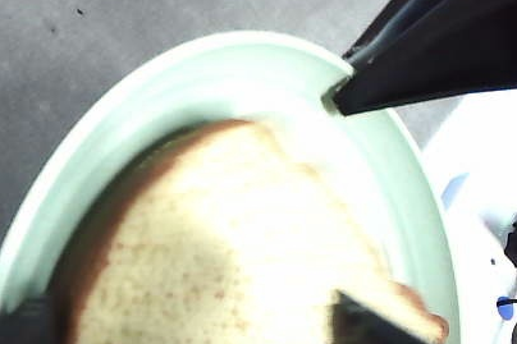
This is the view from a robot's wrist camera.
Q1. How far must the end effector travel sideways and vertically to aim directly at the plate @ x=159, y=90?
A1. 8 mm to the left, 46 mm up

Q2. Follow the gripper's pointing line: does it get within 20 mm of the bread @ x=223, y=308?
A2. yes

